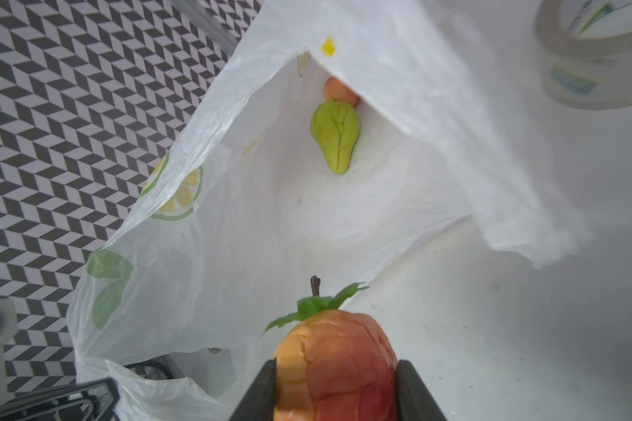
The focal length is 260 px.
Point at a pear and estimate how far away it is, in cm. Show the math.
Position in the image: (336, 125)
Endpoints: (322, 103), (350, 155)
Span in the image = √((350 − 322)² + (155 − 103)²) = 59 px
True span ≈ 7.2 cm
Distance = focal length × true span / span in the image = 260 × 7.2 / 59 = 31.7 cm
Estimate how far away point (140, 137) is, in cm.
54.7
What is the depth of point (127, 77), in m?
0.52
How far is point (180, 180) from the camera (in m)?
0.17
